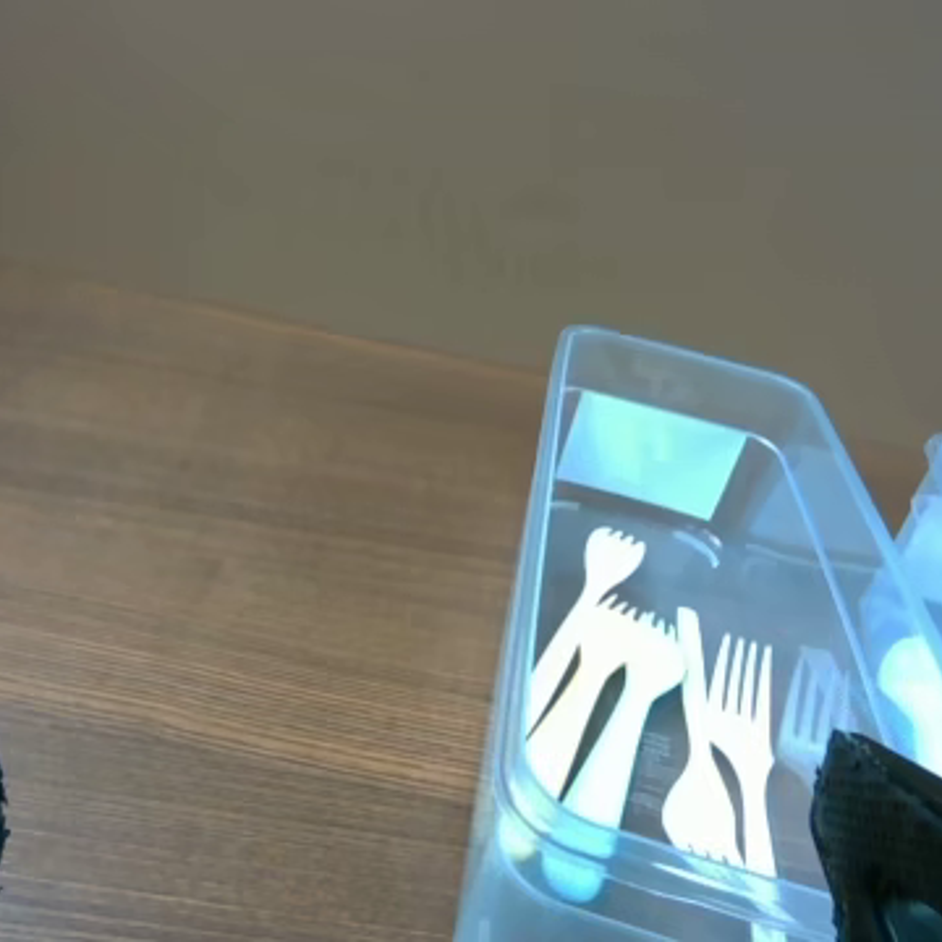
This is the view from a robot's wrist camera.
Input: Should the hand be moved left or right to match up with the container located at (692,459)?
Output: Right.
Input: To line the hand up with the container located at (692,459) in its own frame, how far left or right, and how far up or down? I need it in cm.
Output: Right 15.0 cm, then down 12.3 cm.
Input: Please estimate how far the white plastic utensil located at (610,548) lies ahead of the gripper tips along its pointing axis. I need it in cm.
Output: 31.4 cm.
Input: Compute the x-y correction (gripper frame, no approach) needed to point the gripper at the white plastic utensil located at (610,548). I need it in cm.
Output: Right 10.4 cm, then down 16.0 cm.
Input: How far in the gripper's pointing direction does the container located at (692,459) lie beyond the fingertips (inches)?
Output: 13.6 in.
